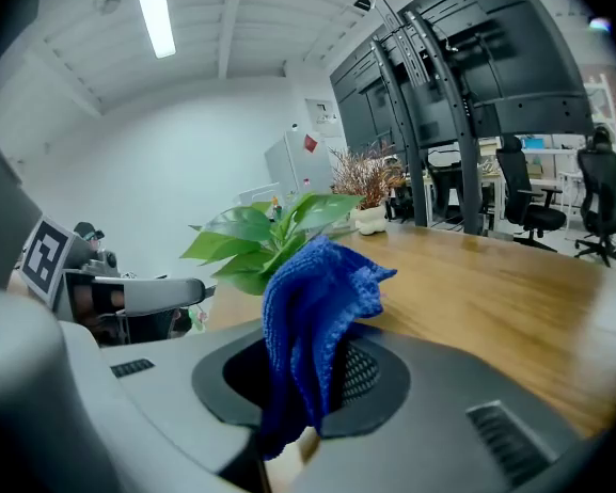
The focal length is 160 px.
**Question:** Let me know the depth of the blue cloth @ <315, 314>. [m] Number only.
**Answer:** 0.085

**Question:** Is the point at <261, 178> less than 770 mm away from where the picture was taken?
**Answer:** no

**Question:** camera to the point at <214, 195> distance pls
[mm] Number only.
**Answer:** 1680

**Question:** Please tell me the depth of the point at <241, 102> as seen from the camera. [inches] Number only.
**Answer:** 60.0

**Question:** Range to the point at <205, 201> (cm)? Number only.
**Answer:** 165.4

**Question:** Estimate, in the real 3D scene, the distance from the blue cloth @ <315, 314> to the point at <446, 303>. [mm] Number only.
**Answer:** 209

